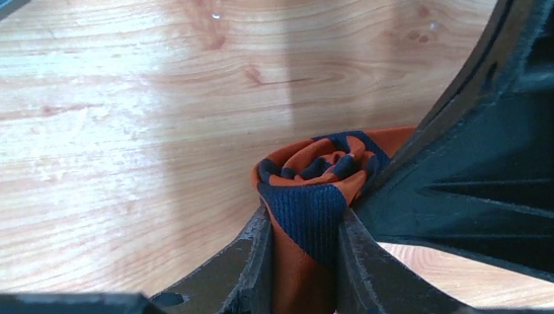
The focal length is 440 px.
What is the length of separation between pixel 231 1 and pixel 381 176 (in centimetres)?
8.8

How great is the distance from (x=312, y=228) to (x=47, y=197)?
4.26 inches

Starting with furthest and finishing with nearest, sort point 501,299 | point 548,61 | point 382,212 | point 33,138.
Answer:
point 501,299
point 33,138
point 382,212
point 548,61

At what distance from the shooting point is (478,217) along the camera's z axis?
132mm

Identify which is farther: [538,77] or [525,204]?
[525,204]

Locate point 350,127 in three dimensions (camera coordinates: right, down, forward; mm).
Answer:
(32, -13, 188)

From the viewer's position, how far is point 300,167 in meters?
0.149

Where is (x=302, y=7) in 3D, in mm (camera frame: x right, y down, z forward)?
(10, -60, 176)

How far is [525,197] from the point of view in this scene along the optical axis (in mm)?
116

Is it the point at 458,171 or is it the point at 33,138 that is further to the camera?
the point at 33,138

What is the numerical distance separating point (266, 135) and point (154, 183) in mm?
49

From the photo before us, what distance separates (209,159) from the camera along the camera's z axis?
0.179 meters

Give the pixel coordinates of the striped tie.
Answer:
[319,175]

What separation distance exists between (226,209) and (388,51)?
0.315 feet

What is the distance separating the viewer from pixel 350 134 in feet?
0.556

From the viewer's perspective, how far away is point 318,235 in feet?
0.398

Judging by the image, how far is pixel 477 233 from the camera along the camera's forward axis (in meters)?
0.136

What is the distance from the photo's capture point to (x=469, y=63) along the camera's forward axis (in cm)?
12.6
